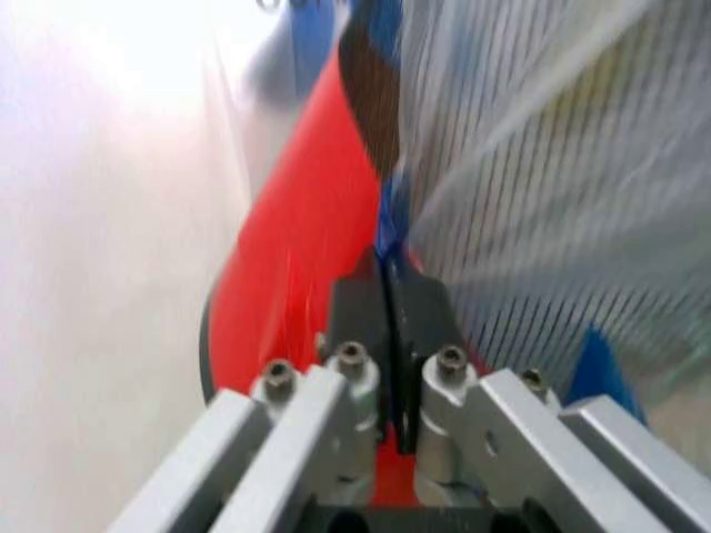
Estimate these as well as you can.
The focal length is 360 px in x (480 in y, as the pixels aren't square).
Say which is nearer to the lens: pixel (68, 27) or pixel (158, 92). Pixel (68, 27)
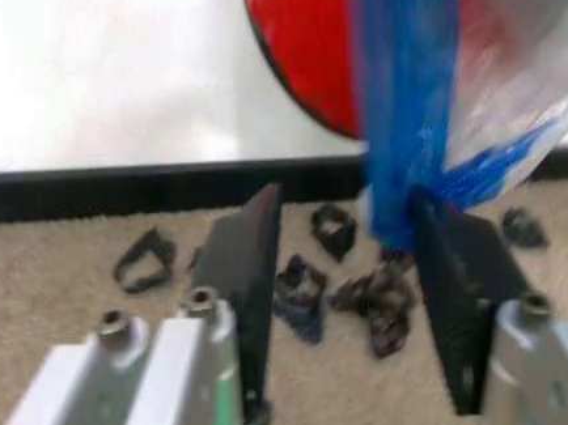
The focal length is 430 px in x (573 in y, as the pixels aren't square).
Say which is nearer to the lens: pixel (361, 260) or pixel (170, 42). Pixel (170, 42)
